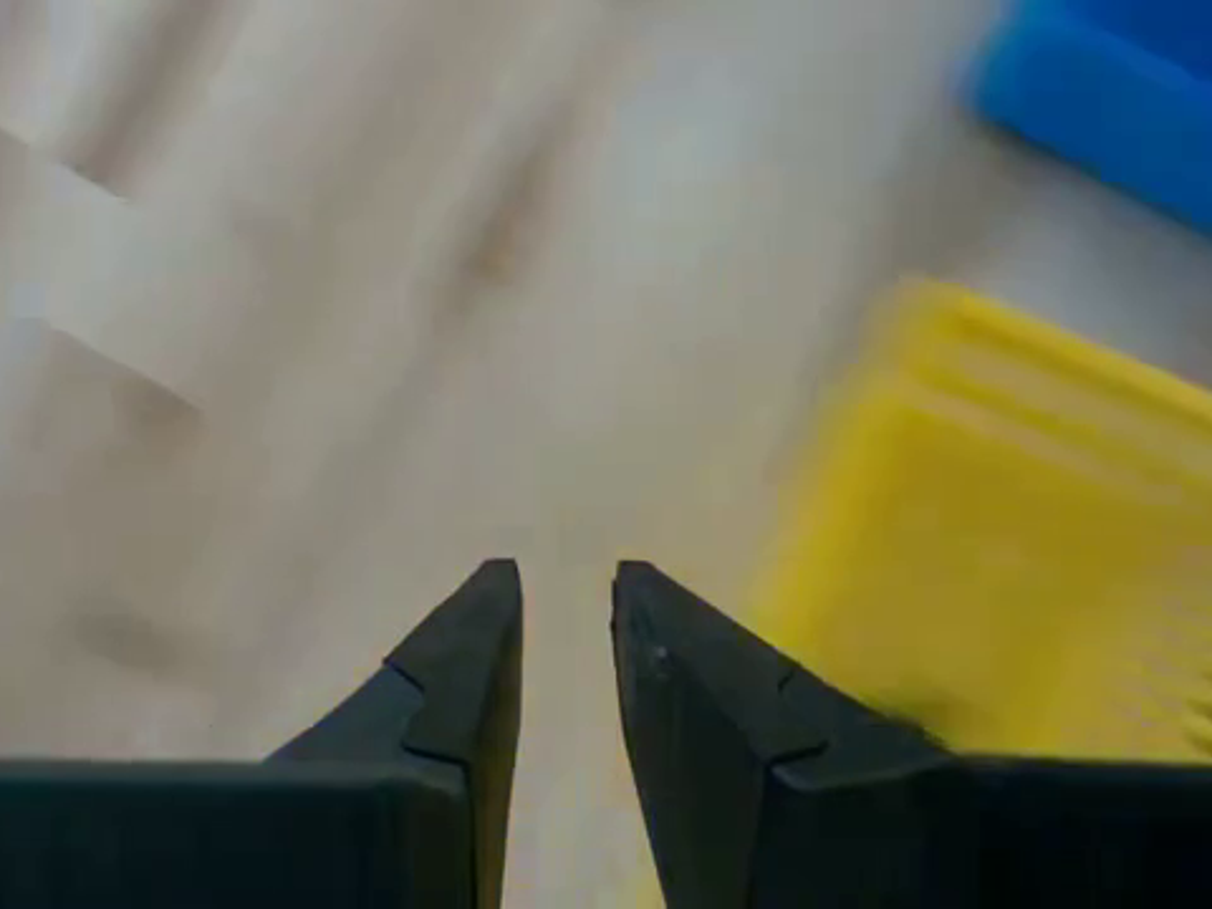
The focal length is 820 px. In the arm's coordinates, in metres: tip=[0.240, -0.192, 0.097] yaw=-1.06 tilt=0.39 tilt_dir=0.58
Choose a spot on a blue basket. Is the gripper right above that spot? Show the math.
Blue basket: at (1147, 87)
Where the gripper would land: (552, 548)
Gap right in the image ≈ 0.114 m
Gap up in the image ≈ 0.092 m
Image right, in the arm's axes = (cos(yaw), sin(yaw)) = (cos(-1.06), sin(-1.06)) = (0.489, -0.872)
Image up, in the arm's axes = (-sin(yaw), cos(yaw)) = (0.872, 0.489)
Move = gap right × image right + gap up × image up = 0.114 × (0.489, -0.872) + 0.092 × (0.872, 0.489) = (0.136, -0.054) m
Goal = tip + move = (0.240, -0.192) + (0.136, -0.054) = (0.376, -0.246) m
Distance to move = √(0.136² + (-0.054)²) = 0.146 m
Lined up (within 0.02 m)? 0.146 ≥ 0.02, so no
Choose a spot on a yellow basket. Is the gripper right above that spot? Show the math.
Yellow basket: at (1036, 576)
Where the gripper would land: (552, 548)
Gap right in the image ≈ 0.123 m
Gap up in the image ≈ -0.007 m
Image right, in the arm's axes = (cos(yaw), sin(yaw)) = (cos(-1.06), sin(-1.06)) = (0.489, -0.872)
Image up, in the arm's axes = (-sin(yaw), cos(yaw)) = (0.872, 0.489)
Move = gap right × image right + gap up × image up = 0.123 × (0.489, -0.872) + (-0.007) × (0.872, 0.489) = (0.054, -0.111) m
Goal = tip + move = (0.240, -0.192) + (0.054, -0.111) = (0.294, -0.303) m
Distance to move = √(0.054² + (-0.111)²) = 0.123 m
Lined up (within 0.02 m)? 0.123 ≥ 0.02, so no
